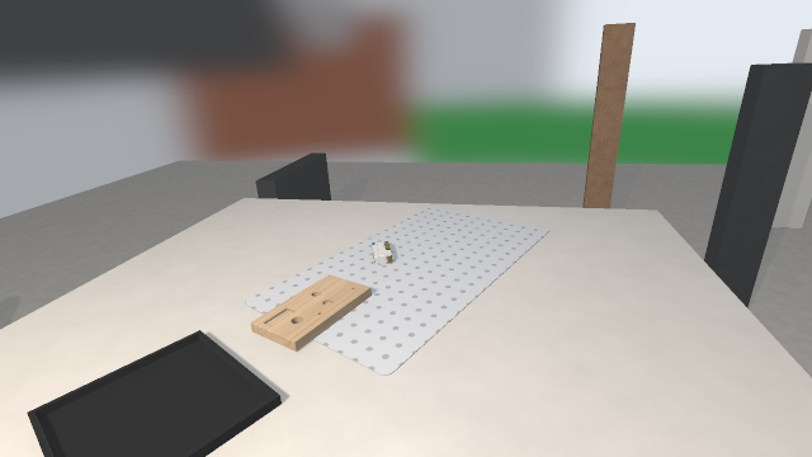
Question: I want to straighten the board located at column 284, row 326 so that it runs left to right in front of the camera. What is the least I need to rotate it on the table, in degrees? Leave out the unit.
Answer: 57

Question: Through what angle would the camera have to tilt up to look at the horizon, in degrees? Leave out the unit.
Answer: 22

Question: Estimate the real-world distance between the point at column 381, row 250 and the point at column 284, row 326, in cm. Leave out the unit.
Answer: 28.8

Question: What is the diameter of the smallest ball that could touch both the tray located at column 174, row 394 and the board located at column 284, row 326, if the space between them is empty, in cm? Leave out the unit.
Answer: 5.6

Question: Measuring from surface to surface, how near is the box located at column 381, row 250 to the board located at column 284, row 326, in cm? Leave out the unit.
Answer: 9.8

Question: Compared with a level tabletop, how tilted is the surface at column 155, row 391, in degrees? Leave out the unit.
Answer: 0

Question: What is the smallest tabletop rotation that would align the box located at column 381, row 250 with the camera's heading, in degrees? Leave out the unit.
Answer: 7

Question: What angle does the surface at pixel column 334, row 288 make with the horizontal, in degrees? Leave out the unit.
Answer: 0

